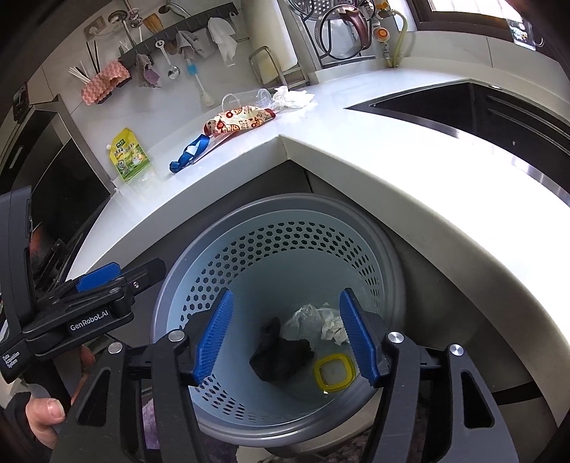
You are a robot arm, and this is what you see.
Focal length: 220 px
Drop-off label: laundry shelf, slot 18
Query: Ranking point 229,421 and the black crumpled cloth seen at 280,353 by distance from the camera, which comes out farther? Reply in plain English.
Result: That's the black crumpled cloth seen at 280,353.
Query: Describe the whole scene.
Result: A gripper with blue-lined fingers is held over a round grey basin with a few items in it, including something black and crumpled and a yellow-edged object. Behind it is a white countertop with a dark sink on the right and some packets on the left. Utensils and cloths hang from a rail on the pale wall.
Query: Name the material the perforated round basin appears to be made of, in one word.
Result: Plastic
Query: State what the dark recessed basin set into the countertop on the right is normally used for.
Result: It is a sink, normally used for washing dishes and other items.
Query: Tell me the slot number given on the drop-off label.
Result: The drop-off label gives slot 18.
